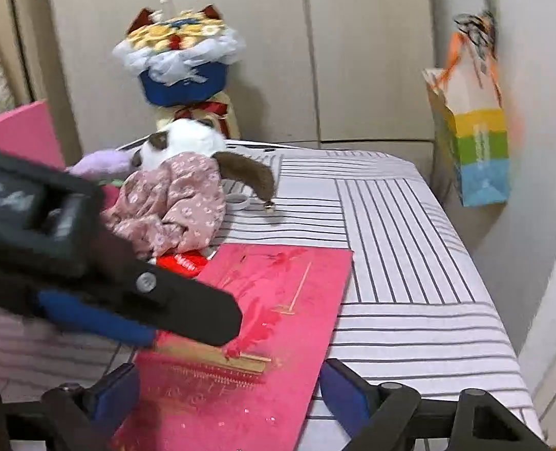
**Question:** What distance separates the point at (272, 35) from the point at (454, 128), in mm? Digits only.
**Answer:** 569

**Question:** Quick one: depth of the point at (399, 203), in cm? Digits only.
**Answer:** 32.5

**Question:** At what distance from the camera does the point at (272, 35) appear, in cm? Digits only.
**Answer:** 93.9

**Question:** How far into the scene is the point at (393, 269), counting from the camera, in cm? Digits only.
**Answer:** 23.5

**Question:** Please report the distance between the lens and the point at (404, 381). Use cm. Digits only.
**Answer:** 15.3

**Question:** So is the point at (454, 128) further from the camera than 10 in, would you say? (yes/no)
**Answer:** yes

